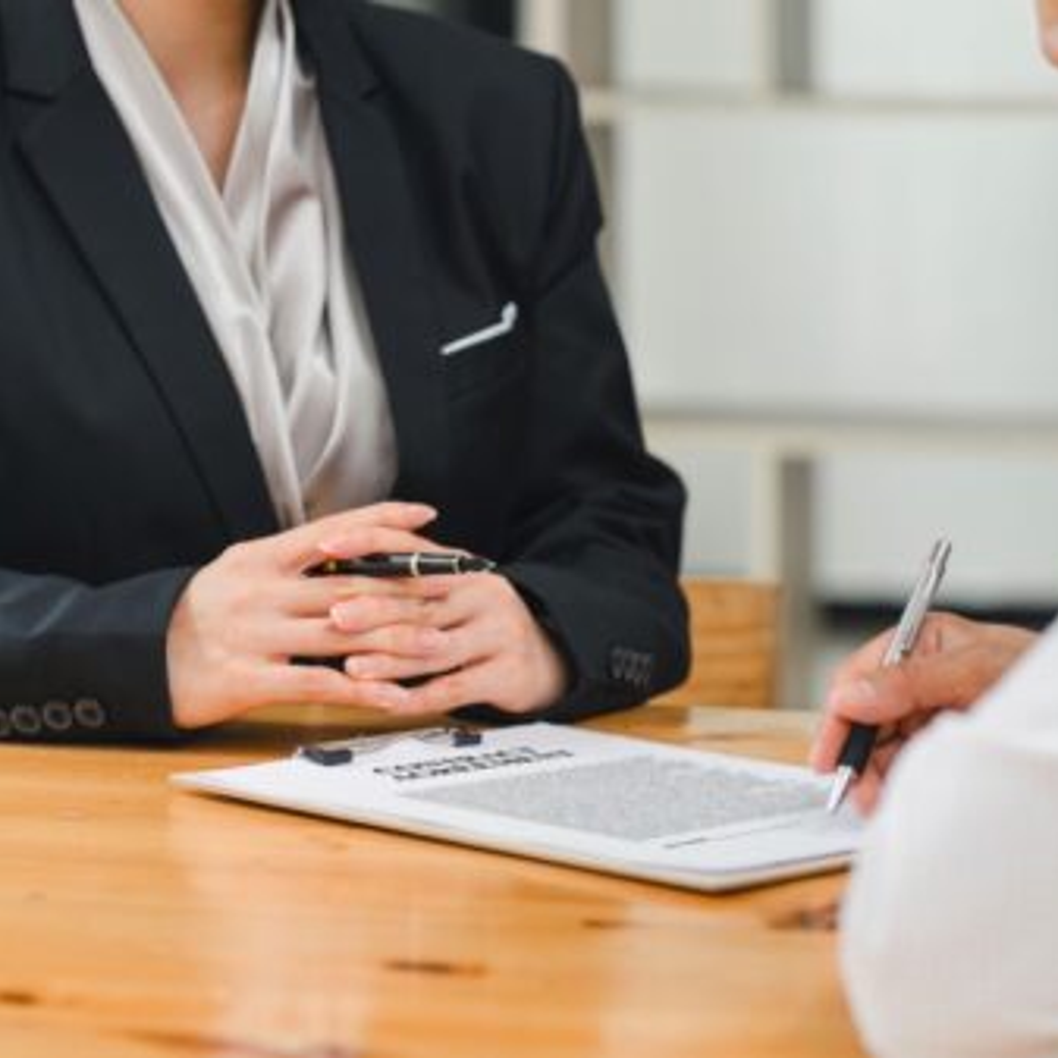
> What depth does the camera see the document page at?
~184 cm
> Can u tell how long the document page is
~29 cm
> Distance of the pen seen at column 893, row 657 relative to the document page seen at column 572, row 802?
~15 cm
> How far away from the viewer does the pen seen at column 893, row 657 sit?
~183 cm
